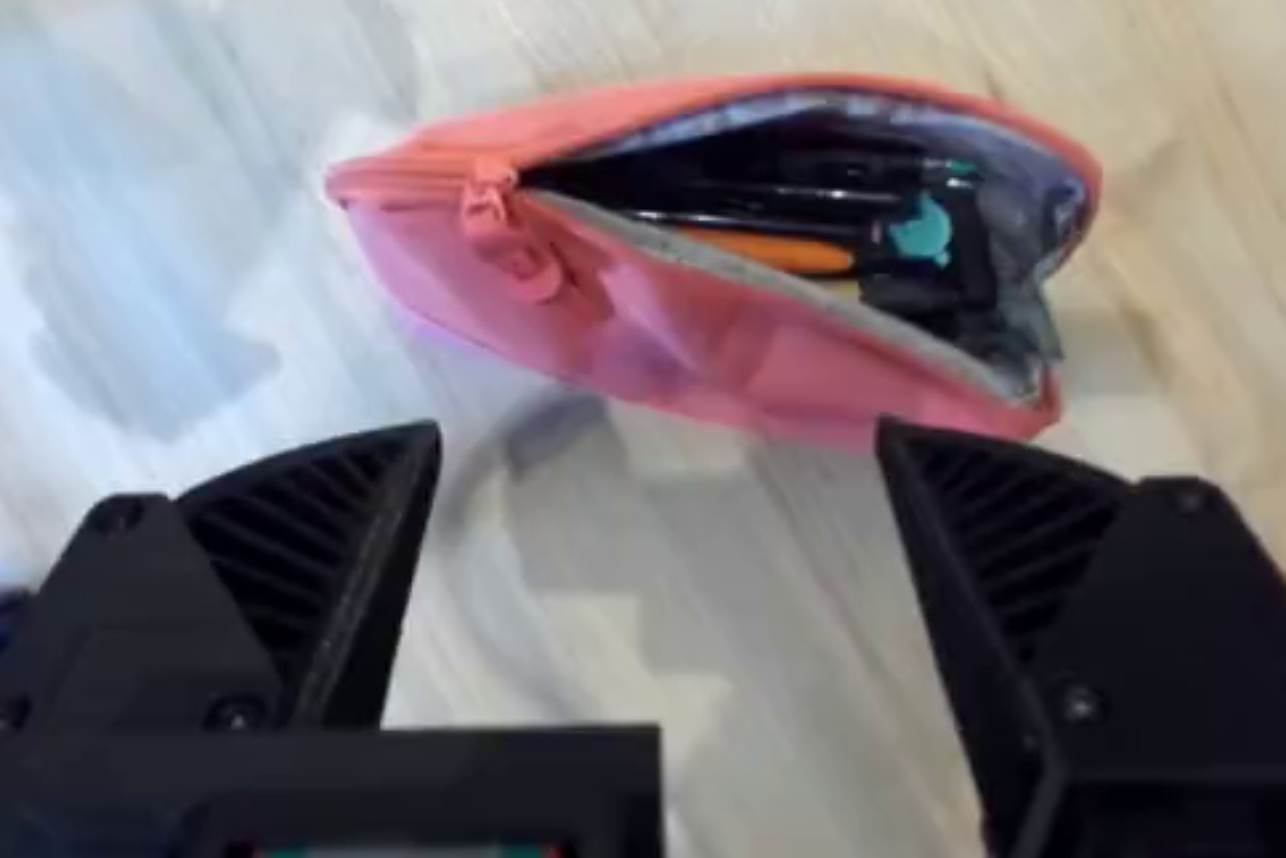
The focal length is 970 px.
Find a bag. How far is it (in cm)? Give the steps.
Position in the image: (713, 301)
Endpoints: (326, 195), (1044, 281)
Size in the image = √((1044 − 326)² + (281 − 195)²) = 723 px
Physical size ≈ 21.5 cm
Depth = focal length × physical size ÷ size in the image = 970 × 21.5 ÷ 723 = 28.8 cm
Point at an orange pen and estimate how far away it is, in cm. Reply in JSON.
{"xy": [782, 248], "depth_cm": 29.7}
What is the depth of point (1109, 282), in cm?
33.3
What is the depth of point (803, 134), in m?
0.292
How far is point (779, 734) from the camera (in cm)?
35.7
